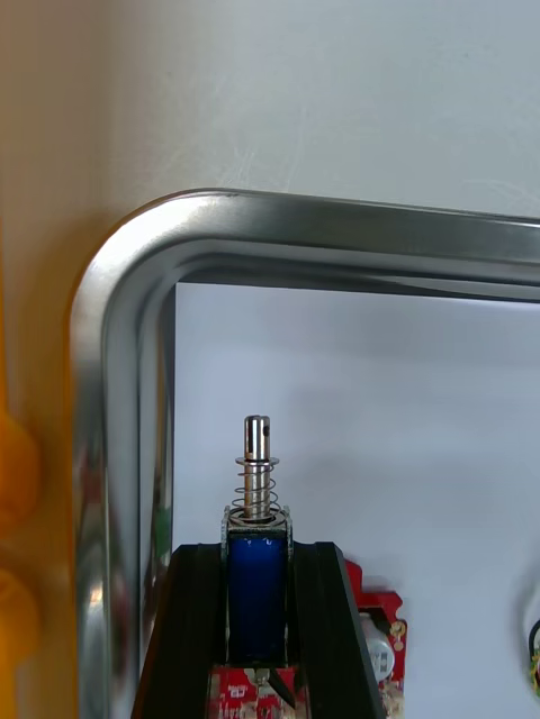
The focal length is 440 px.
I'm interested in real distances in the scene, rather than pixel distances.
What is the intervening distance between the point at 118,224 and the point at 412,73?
0.317ft

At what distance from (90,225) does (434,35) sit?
11.6 centimetres

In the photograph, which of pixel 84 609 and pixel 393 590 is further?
pixel 393 590

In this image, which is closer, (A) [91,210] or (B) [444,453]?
(A) [91,210]

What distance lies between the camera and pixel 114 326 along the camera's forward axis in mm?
115

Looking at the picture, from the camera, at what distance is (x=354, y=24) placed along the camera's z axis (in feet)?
0.410

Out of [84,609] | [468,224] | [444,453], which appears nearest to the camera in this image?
[468,224]

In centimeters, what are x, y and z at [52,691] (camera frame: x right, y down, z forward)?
(-8.1, 13.5, 17.2)

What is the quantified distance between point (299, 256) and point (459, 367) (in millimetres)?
72

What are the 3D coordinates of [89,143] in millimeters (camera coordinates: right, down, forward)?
(-50, -60, 128)

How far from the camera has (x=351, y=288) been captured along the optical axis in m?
0.140

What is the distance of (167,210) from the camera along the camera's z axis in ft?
0.347

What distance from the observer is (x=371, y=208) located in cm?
10.8

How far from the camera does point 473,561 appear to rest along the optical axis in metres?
0.170

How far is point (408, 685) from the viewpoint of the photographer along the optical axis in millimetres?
183

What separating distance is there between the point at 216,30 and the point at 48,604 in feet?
0.658

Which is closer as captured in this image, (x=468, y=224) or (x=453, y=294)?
(x=468, y=224)

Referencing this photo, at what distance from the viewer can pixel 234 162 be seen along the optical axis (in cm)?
13.1

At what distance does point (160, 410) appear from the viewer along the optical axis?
14.4 centimetres

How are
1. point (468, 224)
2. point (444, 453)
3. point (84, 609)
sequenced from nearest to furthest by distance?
point (468, 224) → point (84, 609) → point (444, 453)

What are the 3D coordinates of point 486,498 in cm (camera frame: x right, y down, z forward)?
(8.5, 5.6, 16.3)

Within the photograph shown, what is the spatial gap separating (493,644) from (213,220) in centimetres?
20.2

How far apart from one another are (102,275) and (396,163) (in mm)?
93
